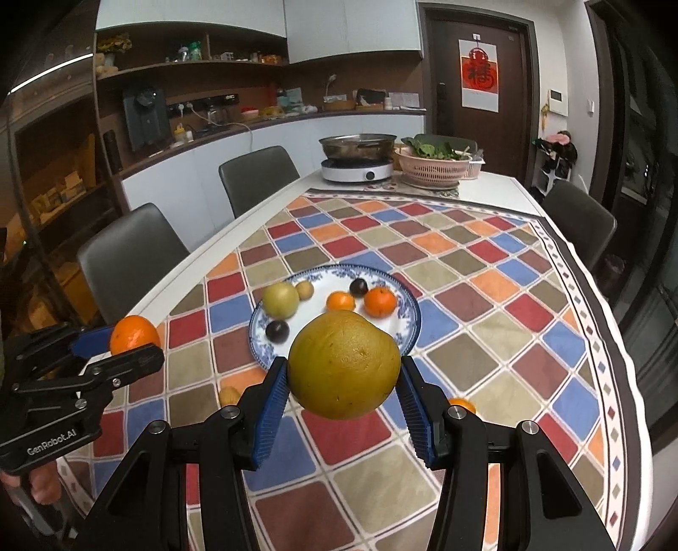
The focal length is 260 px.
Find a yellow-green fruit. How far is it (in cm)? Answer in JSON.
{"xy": [344, 364], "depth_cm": 9.5}
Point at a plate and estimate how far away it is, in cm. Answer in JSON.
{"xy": [403, 324], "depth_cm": 31.0}
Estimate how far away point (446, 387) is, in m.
0.248
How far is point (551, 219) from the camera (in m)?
0.589
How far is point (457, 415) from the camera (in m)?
0.071
